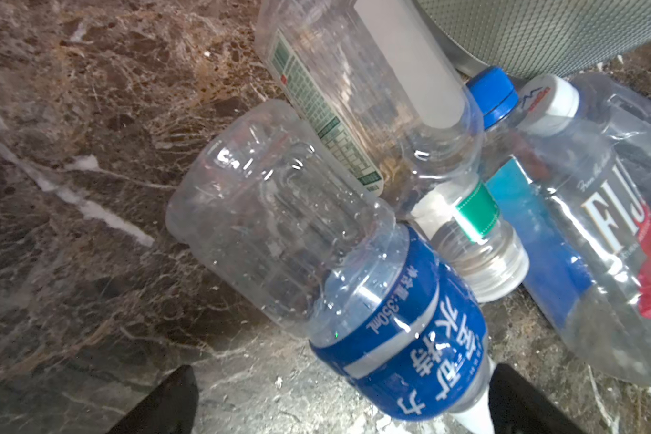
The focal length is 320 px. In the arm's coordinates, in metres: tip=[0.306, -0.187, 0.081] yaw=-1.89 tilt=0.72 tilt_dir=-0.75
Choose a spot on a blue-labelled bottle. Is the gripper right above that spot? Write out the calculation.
Blue-labelled bottle: pixel (397, 343)
Spot straight below the gripper: (321, 366)
Error right in the picture: about 0.023 m
Error up in the picture: about 0.008 m
Picture right, in the arm's axes = (cos(yaw), sin(yaw)) = (cos(-1.89), sin(-1.89)) = (-0.314, -0.949)
Picture up, in the arm's axes = (-sin(yaw), cos(yaw)) = (0.949, -0.314)
Move = error right * picture right + error up * picture up = 0.023 * (-0.314, -0.949) + 0.008 * (0.949, -0.314) = (0.000, -0.024) m
New position = tip + move = (0.306, -0.187) + (0.000, -0.024) = (0.306, -0.211) m
Distance to move = sqrt(0.000^2 + (-0.024)^2) = 0.024 m
Lined up (within 0.02 m)? 0.024 >= 0.02, so no
